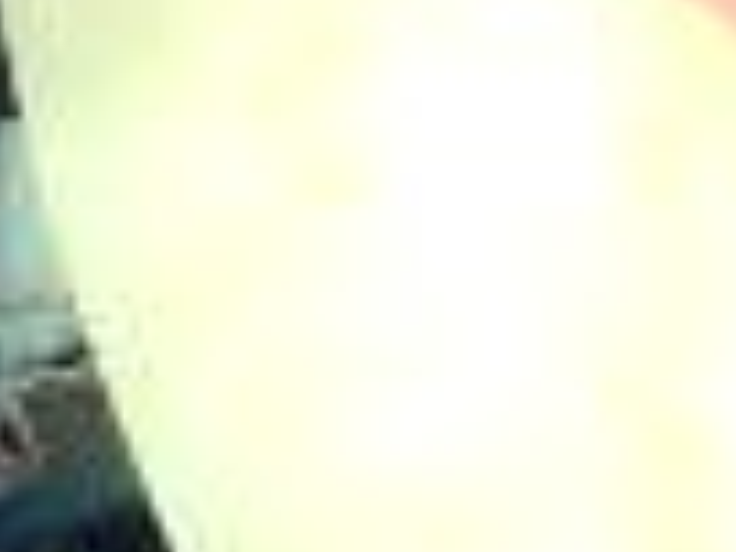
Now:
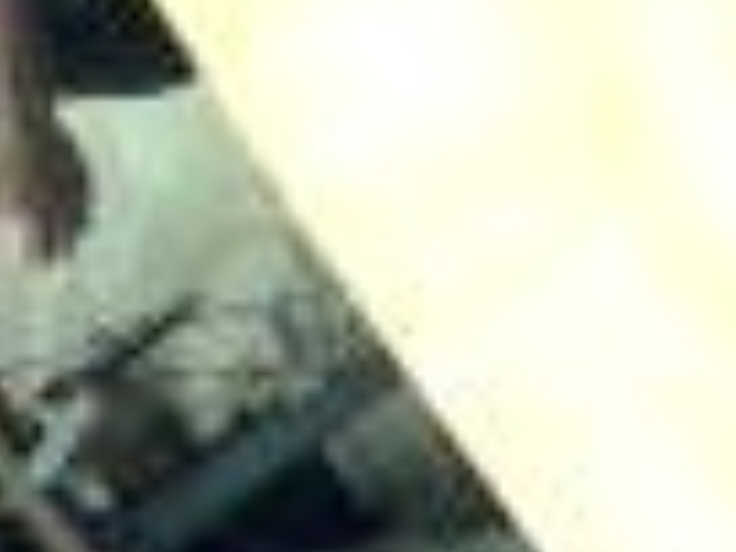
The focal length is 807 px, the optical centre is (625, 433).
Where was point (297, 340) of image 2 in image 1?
hidden
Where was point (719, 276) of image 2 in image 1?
[243, 129]
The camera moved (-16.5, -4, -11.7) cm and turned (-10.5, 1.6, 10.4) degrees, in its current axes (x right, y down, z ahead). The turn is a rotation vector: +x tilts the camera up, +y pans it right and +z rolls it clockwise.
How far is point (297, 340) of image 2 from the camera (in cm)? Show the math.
Match in image 1: hidden, so can't triangulate
Estimated depth ≈ 175.0 cm
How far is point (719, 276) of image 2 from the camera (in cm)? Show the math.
Match in image 1: (243, 129)
Lens distortion: too large to triangulate
Estimated depth ≈ 30.2 cm
